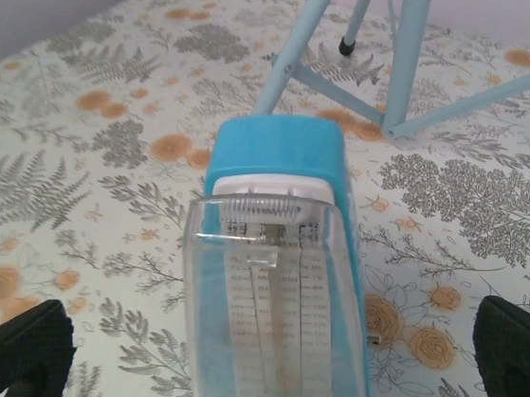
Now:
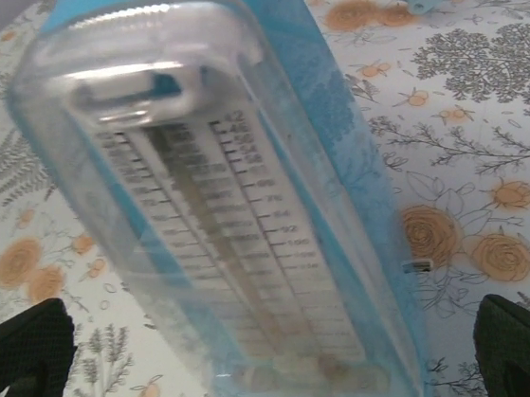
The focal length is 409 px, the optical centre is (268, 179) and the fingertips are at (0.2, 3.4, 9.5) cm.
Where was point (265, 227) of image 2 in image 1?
[303, 320]
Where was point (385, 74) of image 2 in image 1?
[356, 179]
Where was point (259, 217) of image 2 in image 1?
[302, 313]
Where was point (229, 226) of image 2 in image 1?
[282, 318]
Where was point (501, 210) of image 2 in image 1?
[434, 309]
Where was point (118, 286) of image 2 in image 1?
[97, 326]
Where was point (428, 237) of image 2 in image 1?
[376, 322]
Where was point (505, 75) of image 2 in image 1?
[448, 199]
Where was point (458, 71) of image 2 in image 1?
[413, 189]
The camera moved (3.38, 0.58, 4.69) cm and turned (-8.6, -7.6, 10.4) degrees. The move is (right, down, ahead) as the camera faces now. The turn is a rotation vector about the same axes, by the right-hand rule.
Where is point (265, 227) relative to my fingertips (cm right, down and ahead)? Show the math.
Same point in image 1: (303, 320)
Lens distortion: small
Without the rotation = (303, 320) rotated by (8.6, 7.6, -10.4) degrees = (375, 244)
Disparity in x = 375 - 265 = 110 px
Pixels from centre = 375 - 268 = 107 px
Depth = (focal length * move right - pixels from centre * move ahead) / disparity = (409 * 3.38 - 107 * 4.69) / 110 = (1382.42 - 501.83) / 110 = 880.59 / 110 = 8.0 cm
Right of the camera = (x - centre x) * depth / focal length = (265 - 268) * 8.0 / 409 = -0.1 cm
Down from the camera = (y - centre y) * depth / focal length = (227 - 179) * 8.0 / 409 = 0.9 cm
From the fingertips = (right, down, depth) - fingertips = (-0.1, 0.9, 8.0) - (0.2, 3.4, 9.5) = (-0.3, -2.5, -1.5) cm
Would the fingertips close on that exact spot? no
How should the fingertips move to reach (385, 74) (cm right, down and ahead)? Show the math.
Same point in image 1: (356, 179)
Lens distortion: small
Without the rotation = (356, 179) rotated by (8.6, 7.6, -10.4) degrees = (409, 94)
Disparity in x = 409 - 385 = 24 px
Pixels from centre = 409 - 268 = 141 px
Depth = (focal length * move right - pixels from centre * move ahead) / disparity = (409 * 3.38 - 141 * 4.69) / 24 = (1382.42 - 661.29) / 24 = 721.13 / 24 = 30.0 cm
Right of the camera: about 8.7 cm
Down from the camera: about -7.8 cm
From the fingertips = (right, down, depth) - fingertips = (8.7, -7.8, 30.0) - (0.2, 3.4, 9.5) = (8.5, -11.2, 20.5) cm
Would the fingertips close on that exact spot? no
